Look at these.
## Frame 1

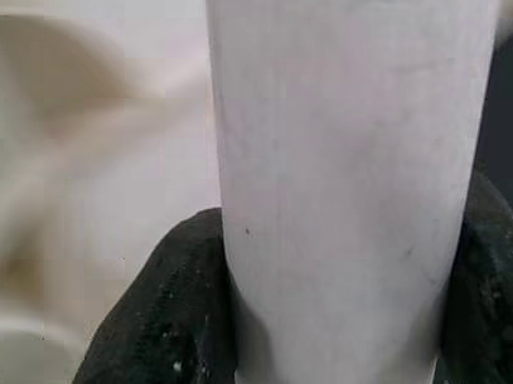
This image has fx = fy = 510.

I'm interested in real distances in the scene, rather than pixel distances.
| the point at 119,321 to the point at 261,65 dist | 0.039 m |
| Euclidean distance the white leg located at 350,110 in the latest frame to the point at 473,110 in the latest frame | 0.017 m |
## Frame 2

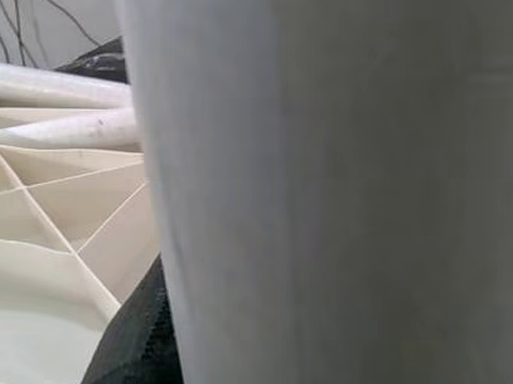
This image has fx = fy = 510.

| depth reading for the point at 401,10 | 0.045 m |
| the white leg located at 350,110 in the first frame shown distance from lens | 0.055 m |
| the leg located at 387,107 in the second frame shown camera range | 0.049 m |
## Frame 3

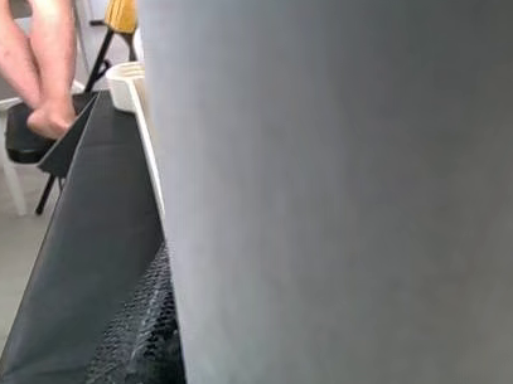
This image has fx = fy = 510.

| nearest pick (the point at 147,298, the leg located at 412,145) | the leg located at 412,145 |
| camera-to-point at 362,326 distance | 0.056 m |
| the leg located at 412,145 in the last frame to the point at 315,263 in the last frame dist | 0.016 m |
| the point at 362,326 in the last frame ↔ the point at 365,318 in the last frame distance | 0.001 m |
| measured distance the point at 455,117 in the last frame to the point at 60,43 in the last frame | 1.162 m |
